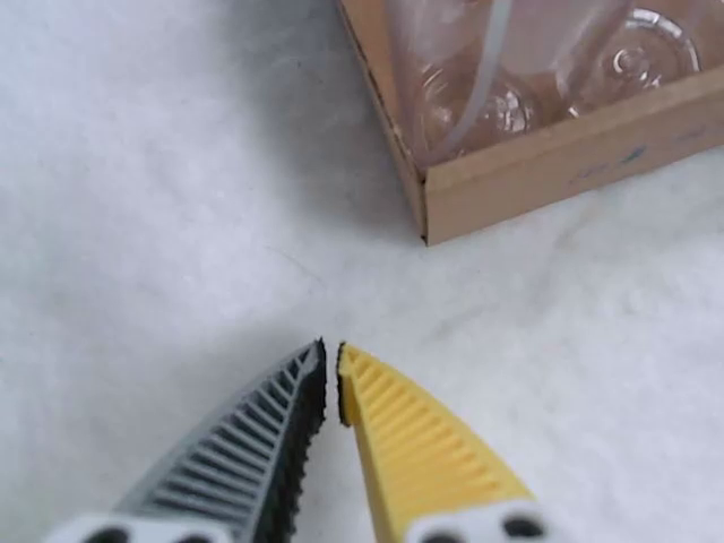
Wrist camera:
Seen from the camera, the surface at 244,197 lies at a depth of 19.4 cm.
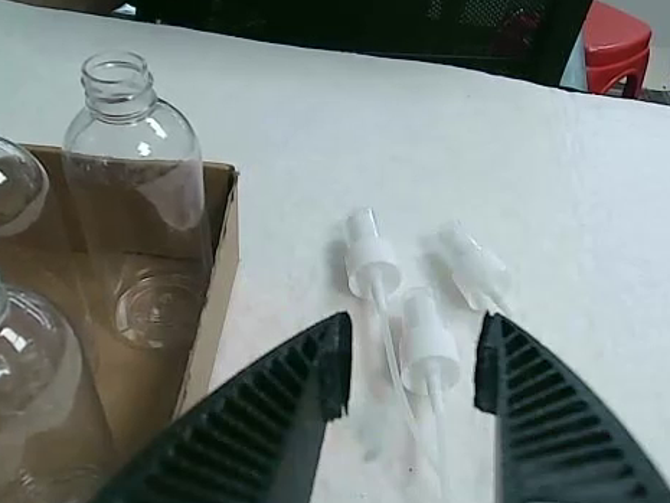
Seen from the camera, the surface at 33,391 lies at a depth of 19.9 cm.
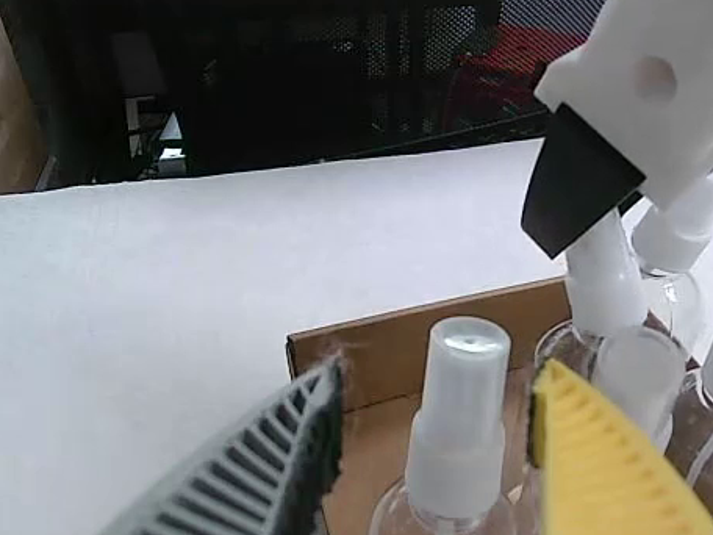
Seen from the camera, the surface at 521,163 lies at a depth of 52.2 cm.
